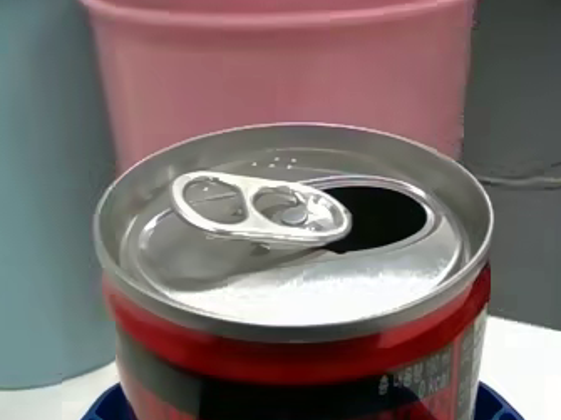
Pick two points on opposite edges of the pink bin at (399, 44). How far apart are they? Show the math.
Actual size ≈ 14.1 cm
Edge pixels: (98, 63), (470, 48)
Apparent size = √((470 - 98)² + (63 - 48)²) = 372 px
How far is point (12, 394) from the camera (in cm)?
36.2
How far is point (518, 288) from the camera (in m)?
1.871
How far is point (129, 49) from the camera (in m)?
0.222
